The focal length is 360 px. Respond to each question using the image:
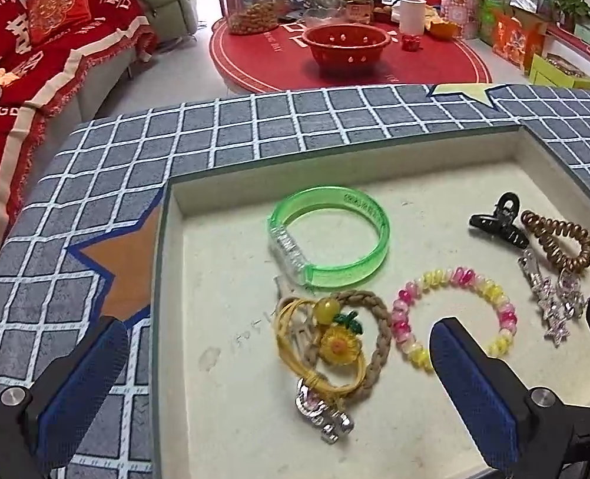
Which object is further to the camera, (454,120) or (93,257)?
(454,120)

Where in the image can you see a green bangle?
(330, 239)

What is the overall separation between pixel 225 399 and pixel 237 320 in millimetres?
46

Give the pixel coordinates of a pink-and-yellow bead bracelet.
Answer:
(507, 319)

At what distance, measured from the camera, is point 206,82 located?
1716 millimetres

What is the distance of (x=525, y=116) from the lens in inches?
12.91

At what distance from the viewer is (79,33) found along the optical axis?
4.030 ft

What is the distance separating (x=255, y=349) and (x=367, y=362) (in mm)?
57

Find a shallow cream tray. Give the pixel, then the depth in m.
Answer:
(251, 454), 0.146 m

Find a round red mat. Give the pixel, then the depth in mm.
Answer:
(264,62), 752 mm

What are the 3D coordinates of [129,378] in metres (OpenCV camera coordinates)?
(-0.089, 0.078, 0.175)

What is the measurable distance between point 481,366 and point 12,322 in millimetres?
276

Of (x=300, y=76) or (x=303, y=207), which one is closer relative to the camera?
(x=303, y=207)

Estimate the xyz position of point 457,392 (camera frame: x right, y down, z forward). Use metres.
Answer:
(0.046, 0.043, 0.088)

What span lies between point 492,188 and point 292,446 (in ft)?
0.750

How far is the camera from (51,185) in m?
0.296

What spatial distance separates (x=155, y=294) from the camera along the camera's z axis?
0.172m

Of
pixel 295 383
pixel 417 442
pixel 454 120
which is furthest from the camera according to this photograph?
pixel 454 120

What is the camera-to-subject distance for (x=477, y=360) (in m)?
0.083

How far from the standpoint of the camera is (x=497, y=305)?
0.182 m

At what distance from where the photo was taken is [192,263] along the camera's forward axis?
0.225 m
